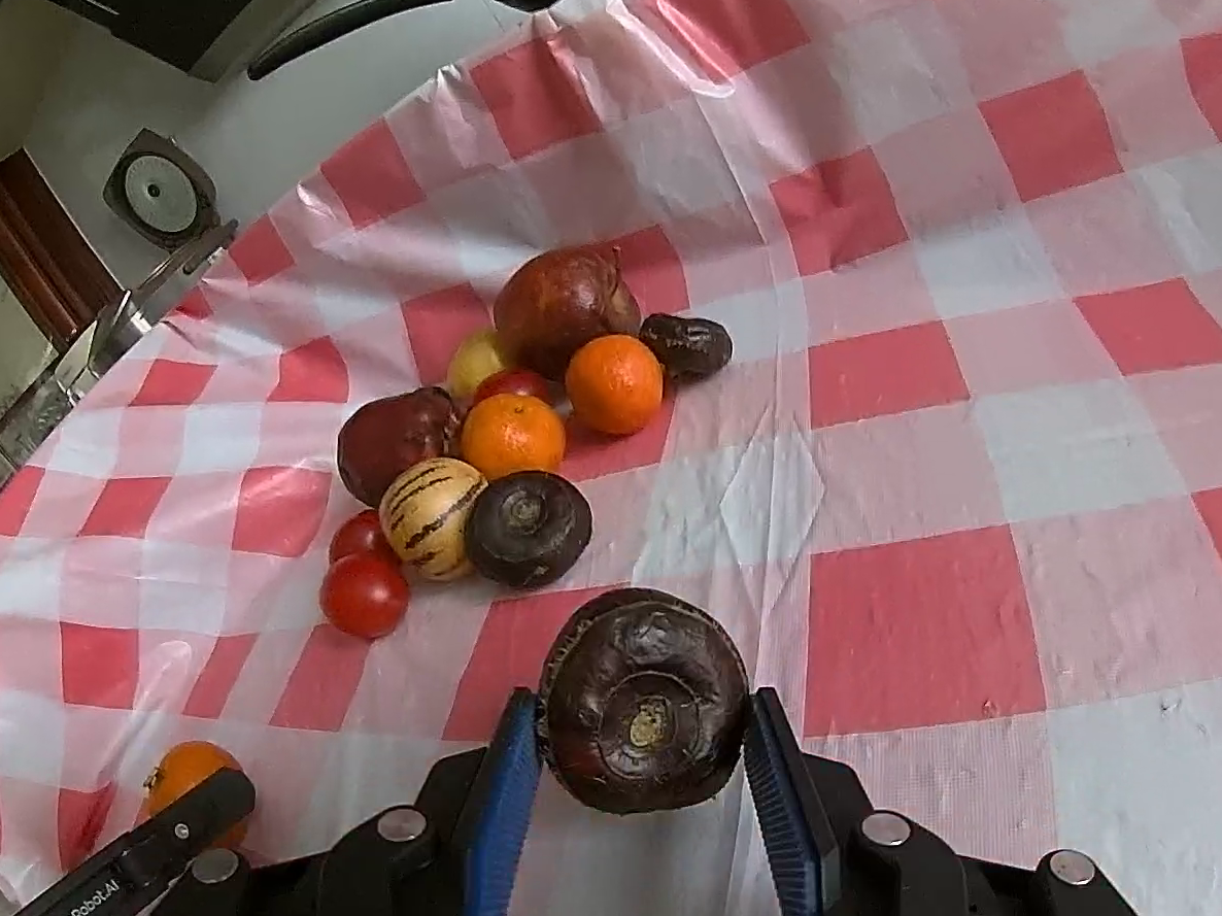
Along the viewing direction, how far away is the striped yellow melon at pixel (423, 511)? 212mm
Before the grasp: does the dark chestnut at pixel (641, 715) fit within a 16mm grip aperture? nope
What's the distance from my viewpoint to the dark purple wrinkled fruit at pixel (401, 432)? 253mm
what is distance of the red tomato at pixel (361, 595) to the camera 224mm
